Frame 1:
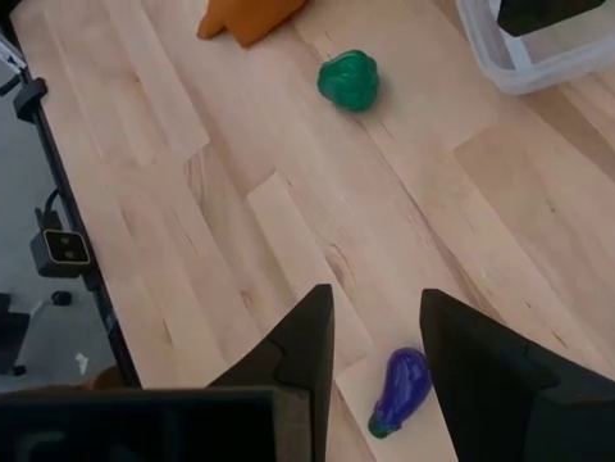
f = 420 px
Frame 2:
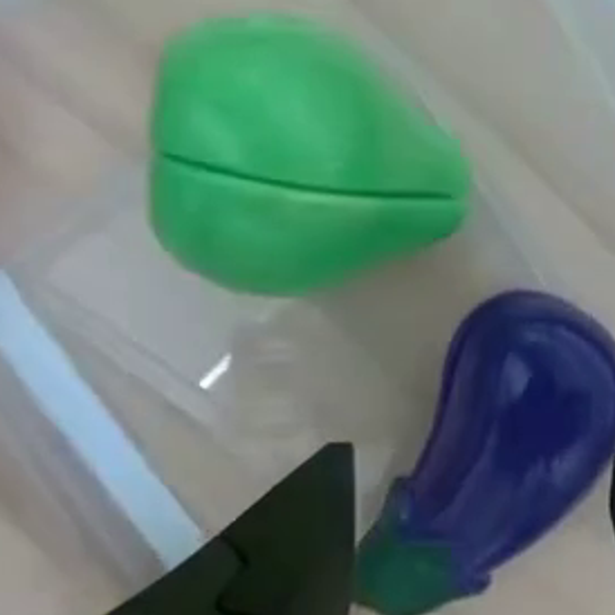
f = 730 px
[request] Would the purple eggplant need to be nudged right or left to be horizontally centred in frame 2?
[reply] Left.
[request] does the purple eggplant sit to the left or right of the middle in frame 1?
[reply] Right.
